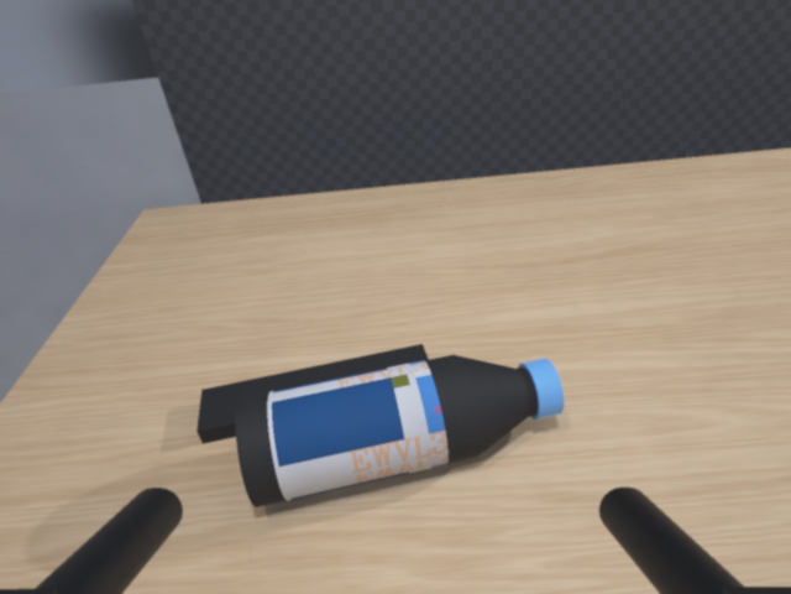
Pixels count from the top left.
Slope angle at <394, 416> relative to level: 37 degrees
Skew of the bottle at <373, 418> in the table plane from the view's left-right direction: 11 degrees
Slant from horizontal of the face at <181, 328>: 0 degrees
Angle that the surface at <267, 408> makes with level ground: 2 degrees
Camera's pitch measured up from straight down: 53 degrees
